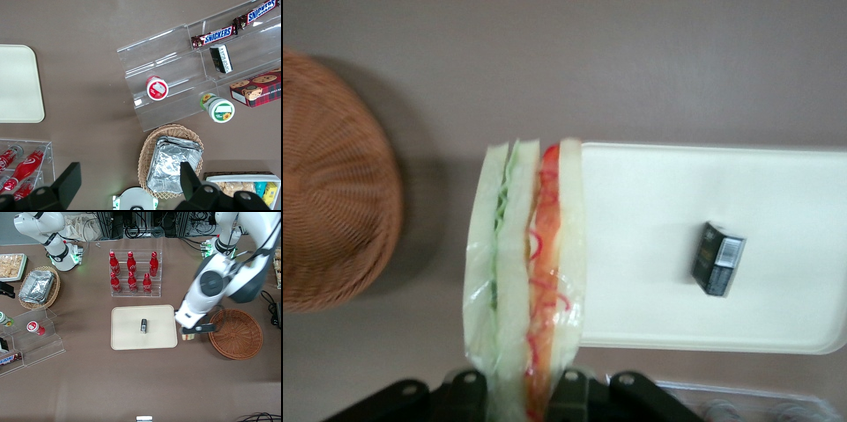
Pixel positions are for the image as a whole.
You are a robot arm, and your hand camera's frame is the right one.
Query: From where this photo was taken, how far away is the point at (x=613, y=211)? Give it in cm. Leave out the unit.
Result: 41.4
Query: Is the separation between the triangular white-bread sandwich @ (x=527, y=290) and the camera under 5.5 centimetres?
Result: No
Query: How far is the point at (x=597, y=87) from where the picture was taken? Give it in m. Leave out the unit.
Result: 0.381
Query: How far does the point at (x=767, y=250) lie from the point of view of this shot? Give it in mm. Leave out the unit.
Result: 424
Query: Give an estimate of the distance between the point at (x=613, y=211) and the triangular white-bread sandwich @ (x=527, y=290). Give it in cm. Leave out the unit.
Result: 29.9
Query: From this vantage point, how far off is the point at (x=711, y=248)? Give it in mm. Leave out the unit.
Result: 384
